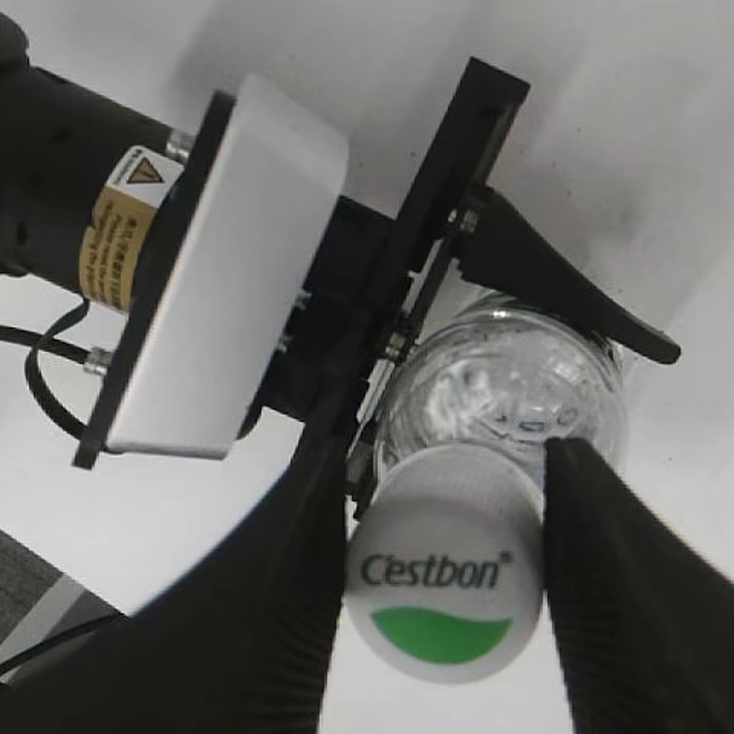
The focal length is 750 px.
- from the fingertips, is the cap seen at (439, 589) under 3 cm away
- Yes.
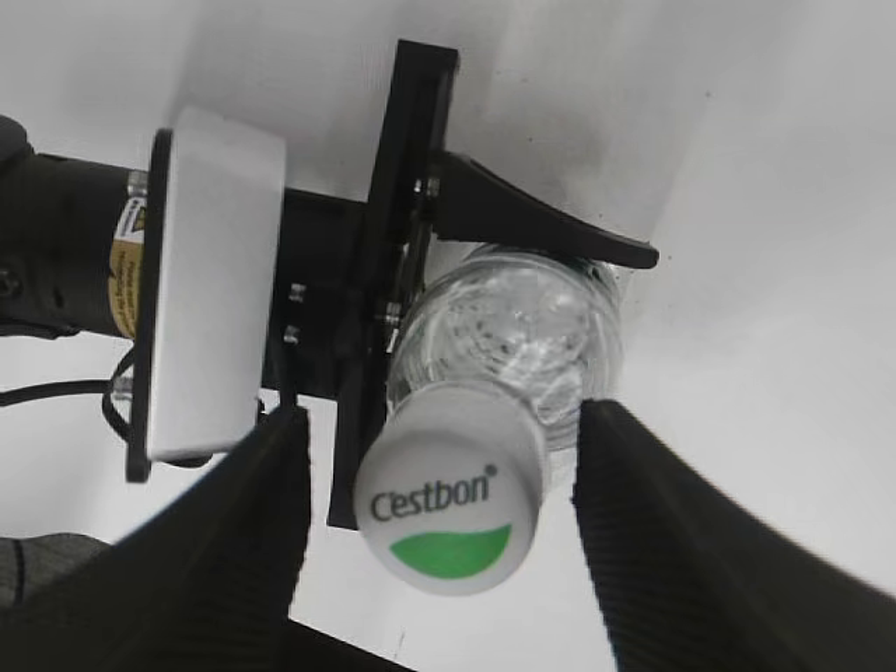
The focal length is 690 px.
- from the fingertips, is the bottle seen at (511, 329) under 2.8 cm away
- No.
